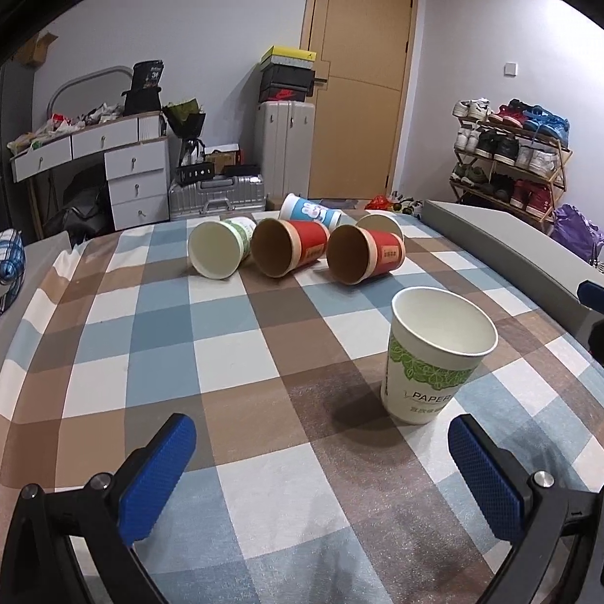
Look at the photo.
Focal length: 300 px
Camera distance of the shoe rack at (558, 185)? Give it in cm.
The shoe rack at (558, 185) sits about 94.4 cm away.
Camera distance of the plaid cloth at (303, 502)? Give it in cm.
The plaid cloth at (303, 502) sits about 15.5 cm away.
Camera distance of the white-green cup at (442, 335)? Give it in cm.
The white-green cup at (442, 335) sits about 20.4 cm away.
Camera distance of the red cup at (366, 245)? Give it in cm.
The red cup at (366, 245) sits about 33.5 cm away.
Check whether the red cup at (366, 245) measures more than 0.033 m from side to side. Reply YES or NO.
YES
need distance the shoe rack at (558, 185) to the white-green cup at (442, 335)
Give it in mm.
The distance is about 1433 mm.
